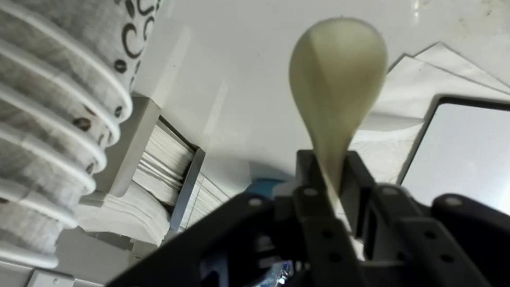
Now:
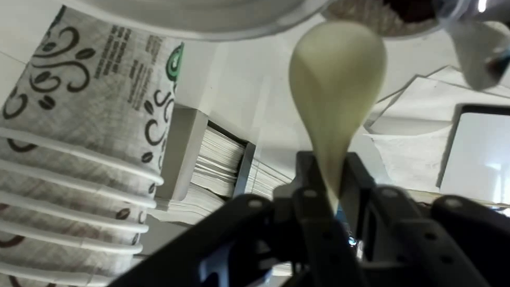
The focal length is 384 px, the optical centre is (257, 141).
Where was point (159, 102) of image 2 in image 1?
[141, 9]
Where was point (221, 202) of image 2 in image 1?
[164, 208]
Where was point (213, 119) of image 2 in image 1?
[165, 115]
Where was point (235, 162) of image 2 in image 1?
[182, 168]
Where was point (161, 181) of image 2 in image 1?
[130, 109]
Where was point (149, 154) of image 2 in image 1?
[123, 64]
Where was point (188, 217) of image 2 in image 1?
[123, 223]
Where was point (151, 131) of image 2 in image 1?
[129, 38]
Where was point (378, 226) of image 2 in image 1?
on the gripper
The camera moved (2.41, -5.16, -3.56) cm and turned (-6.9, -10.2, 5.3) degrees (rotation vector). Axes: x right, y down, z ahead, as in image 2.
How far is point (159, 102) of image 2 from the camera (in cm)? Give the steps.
Match in image 1: (141, 9)
Lens distortion: small
Without the rotation = (141, 9) rotated by (6.9, 10.2, -5.3) degrees = (195, -30)
Parallax in y = -30 − 102 = -132 px
Pixels from centre = -30 − 141 = -171 px
Depth = (focal length × move down − pixels from centre × move ahead) / parallax = (384 × (-5.16) − (-171) × (-3.56)) / (-132) = (-1981.44 − 608.76) / (-132) = -2590.2 / (-132) = 19.6 cm
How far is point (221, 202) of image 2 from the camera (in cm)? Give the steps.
Match in image 1: (164, 208)
Lens distortion: small
Without the rotation = (164, 208) rotated by (6.9, 10.2, -5.3) degrees = (239, 165)
Parallax in y = 165 − 202 = -37 px
Pixels from centre = 165 − 141 = 24 px
Depth = (focal length × move down − pixels from centre × move ahead) / parallax = (384 × (-5.16) − 24 × (-3.56)) / (-37) = (-1981.44 − (-85.44)) / (-37) = -1896 / (-37) = 51.2 cm
